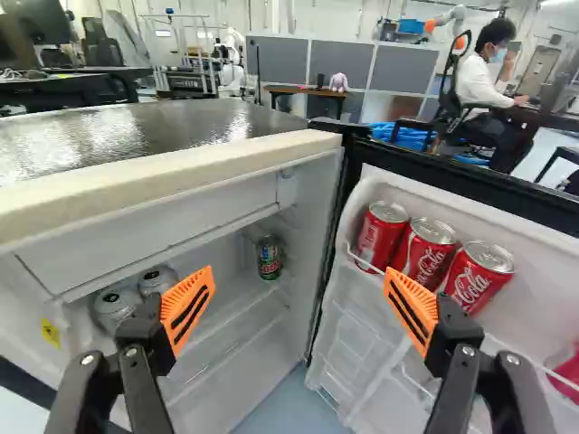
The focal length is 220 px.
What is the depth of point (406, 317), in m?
0.14
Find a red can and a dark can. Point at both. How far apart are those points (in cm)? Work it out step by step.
Red can: at (427, 246), depth ≈ 25.8 cm
Dark can: at (268, 244), depth ≈ 54.2 cm
Offset in the image plane ≈ 23.1 cm
Depth offset = 54.2 - 25.8 = 28.4 cm
Straight-line distance = √(offset in the image plane² + depth offset²) = √(23.1² + 28.4²) = 36.6 cm
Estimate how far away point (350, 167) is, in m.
0.35
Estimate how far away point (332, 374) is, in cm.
56.6
